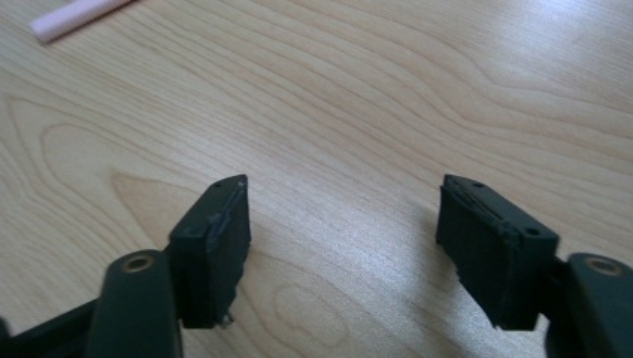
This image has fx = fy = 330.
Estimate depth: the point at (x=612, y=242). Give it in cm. approximately 10.7 cm
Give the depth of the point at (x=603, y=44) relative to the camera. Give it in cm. approximately 14.8 cm
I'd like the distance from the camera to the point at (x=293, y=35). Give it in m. approximately 0.157 m
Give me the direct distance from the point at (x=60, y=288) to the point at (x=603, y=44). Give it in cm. approximately 24.1 cm
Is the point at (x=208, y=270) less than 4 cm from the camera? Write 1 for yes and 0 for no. 0
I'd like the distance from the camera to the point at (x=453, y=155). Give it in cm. approximately 12.3 cm
